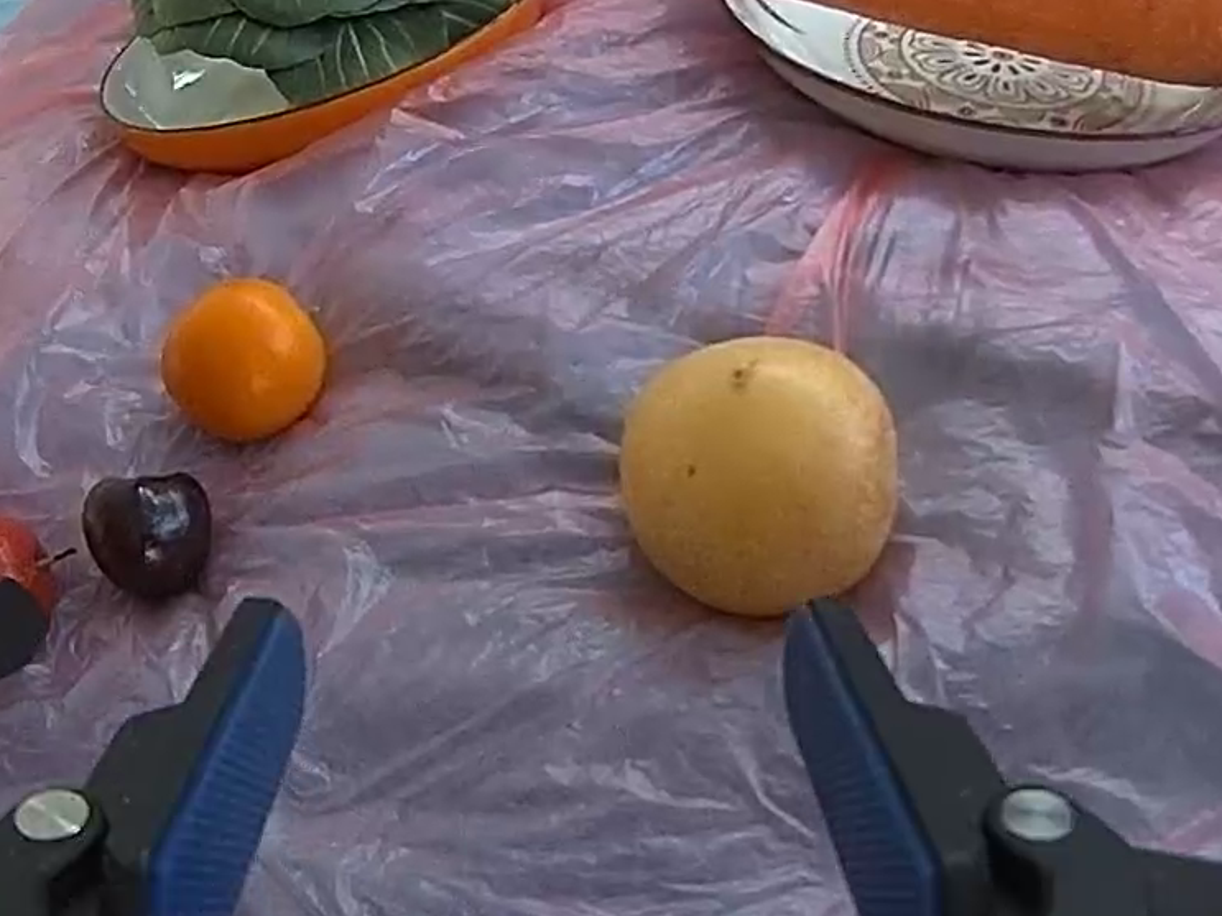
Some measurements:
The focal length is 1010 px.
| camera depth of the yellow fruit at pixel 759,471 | 0.162 meters |
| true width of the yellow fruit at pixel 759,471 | 0.048 meters |
